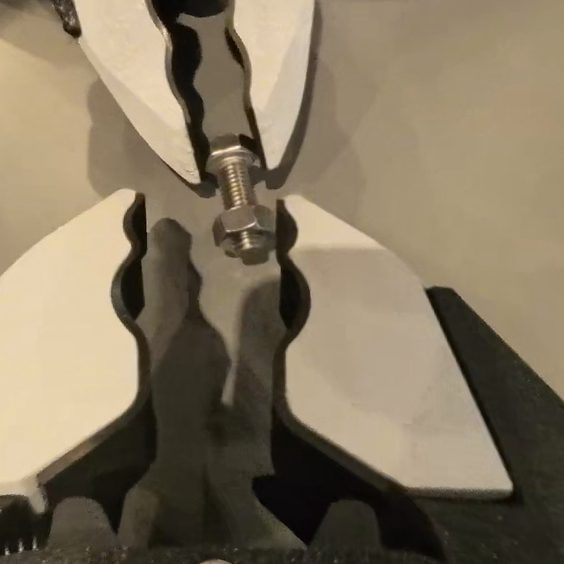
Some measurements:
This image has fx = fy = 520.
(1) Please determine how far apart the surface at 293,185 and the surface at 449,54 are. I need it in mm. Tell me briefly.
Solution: distance from the surface at 293,185 to the surface at 449,54 is roughly 98 mm
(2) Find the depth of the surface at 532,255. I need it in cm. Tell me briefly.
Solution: From the lens, the surface at 532,255 is about 18.8 cm away.
